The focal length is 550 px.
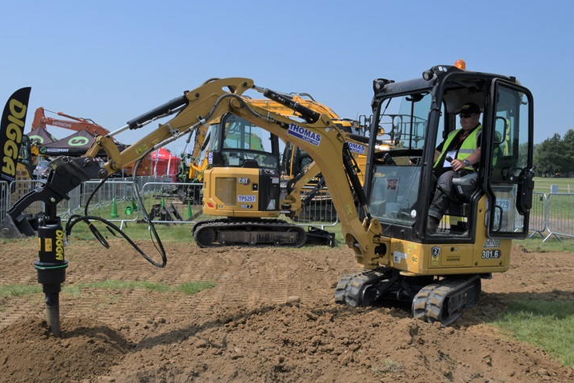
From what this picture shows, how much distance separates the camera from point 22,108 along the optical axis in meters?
13.9

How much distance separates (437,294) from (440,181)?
1259 mm

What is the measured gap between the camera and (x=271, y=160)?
12.2m

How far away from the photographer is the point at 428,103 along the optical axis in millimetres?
6416

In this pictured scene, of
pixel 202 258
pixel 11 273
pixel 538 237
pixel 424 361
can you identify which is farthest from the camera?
pixel 538 237

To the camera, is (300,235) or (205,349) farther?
(300,235)

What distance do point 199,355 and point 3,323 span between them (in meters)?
2.53

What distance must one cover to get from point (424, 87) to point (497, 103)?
2.82 feet

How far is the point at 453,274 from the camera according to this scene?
21.1 feet

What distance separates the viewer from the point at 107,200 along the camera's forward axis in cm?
1815

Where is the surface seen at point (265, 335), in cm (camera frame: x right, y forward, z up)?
(-20, 504, -133)

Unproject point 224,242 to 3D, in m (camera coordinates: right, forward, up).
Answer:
(-1.33, 11.53, -1.08)

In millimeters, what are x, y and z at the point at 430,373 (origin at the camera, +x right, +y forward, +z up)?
(1152, 4405, -1464)

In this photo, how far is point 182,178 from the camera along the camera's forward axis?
22871mm

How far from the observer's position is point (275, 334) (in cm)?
508

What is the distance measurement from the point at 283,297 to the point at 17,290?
3.48 meters

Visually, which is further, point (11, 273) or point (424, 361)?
point (11, 273)

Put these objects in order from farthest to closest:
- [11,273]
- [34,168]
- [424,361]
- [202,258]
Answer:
[34,168] → [202,258] → [11,273] → [424,361]

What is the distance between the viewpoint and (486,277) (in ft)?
22.6

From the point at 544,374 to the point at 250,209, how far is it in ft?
24.6

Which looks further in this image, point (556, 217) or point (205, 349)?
point (556, 217)

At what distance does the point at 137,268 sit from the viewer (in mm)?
8907

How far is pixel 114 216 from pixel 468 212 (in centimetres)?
1201
